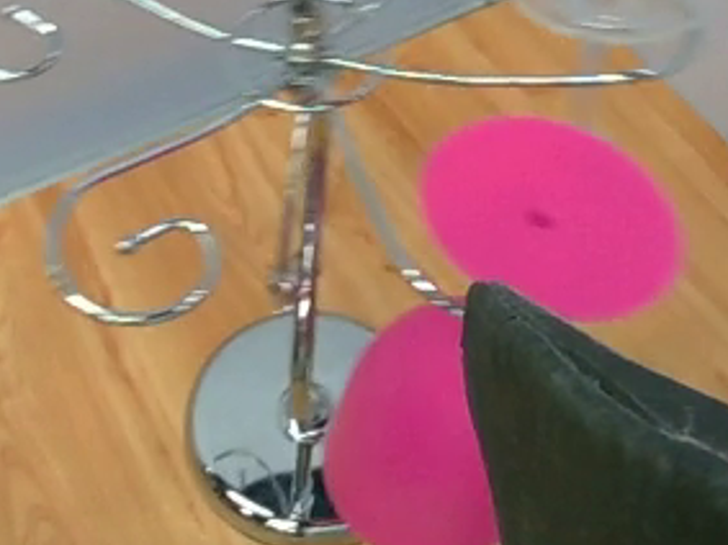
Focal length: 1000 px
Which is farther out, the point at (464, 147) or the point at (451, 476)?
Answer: That would be the point at (451, 476).
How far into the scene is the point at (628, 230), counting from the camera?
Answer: 0.295 m or so.
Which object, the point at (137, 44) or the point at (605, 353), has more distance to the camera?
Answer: My answer is the point at (137, 44).
